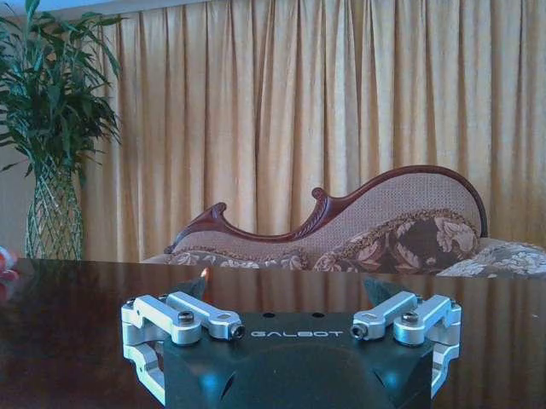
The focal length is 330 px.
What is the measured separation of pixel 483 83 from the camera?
2.08 m

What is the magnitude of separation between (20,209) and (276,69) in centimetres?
227.5

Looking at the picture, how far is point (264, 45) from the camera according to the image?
2.35m

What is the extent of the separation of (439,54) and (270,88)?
3.697ft

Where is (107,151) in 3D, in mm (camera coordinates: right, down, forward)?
(-1264, -435, 2604)

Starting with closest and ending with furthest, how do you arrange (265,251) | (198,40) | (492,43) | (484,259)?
(484,259), (265,251), (492,43), (198,40)

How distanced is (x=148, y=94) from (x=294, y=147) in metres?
1.20

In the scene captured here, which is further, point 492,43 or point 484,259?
point 492,43

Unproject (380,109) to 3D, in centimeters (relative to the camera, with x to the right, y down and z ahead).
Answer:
(74.0, -64.5, 220.6)

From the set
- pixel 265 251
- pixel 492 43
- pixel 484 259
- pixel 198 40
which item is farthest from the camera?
pixel 198 40

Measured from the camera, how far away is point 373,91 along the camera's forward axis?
2.22 metres

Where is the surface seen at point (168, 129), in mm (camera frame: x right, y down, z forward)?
(-760, -580, 2514)

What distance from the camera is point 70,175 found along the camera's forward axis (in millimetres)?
2053

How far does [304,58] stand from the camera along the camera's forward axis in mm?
2295

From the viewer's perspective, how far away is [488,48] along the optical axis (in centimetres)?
206.3

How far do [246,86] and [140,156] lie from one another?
979mm

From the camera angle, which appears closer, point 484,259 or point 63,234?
point 484,259

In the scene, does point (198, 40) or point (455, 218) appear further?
point (198, 40)

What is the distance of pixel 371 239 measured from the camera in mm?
1488

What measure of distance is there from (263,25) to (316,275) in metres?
2.25

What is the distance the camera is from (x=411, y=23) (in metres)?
2.17

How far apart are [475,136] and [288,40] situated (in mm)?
1387

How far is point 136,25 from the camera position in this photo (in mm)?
2538
